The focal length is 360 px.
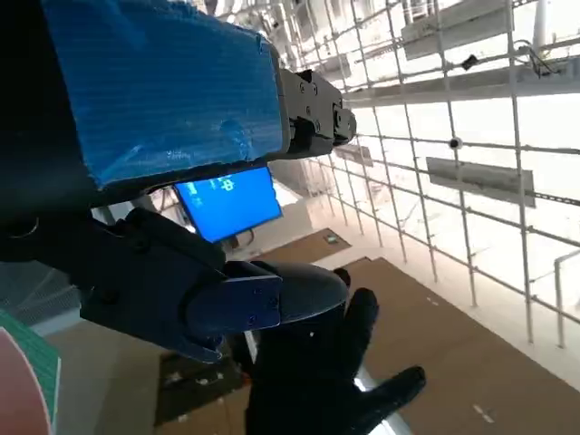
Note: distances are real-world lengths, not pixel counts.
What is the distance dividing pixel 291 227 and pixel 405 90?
232.5 centimetres

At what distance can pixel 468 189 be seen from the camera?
298.4 cm

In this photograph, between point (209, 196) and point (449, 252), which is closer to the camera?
point (209, 196)

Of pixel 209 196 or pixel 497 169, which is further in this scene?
pixel 497 169

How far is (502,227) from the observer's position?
282.1 cm

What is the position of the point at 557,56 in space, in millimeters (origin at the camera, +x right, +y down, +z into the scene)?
(1455, -883, 1906)

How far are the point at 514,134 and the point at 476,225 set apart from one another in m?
0.918

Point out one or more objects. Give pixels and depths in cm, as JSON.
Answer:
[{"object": "blue screen", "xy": [227, 202], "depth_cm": 133.7}]

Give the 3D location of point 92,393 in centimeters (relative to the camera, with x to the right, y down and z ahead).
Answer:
(-101.6, 90.2, 182.4)

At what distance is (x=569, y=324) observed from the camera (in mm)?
2384

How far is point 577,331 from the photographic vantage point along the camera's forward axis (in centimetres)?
232.5

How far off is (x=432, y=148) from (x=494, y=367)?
1891mm

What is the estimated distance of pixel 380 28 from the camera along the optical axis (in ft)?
10.632

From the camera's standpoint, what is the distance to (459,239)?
327.7 cm

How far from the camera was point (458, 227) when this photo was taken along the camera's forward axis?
326.0 cm

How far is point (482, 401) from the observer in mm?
1966

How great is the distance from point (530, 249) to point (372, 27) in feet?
7.855

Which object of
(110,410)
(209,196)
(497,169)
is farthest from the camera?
(497,169)
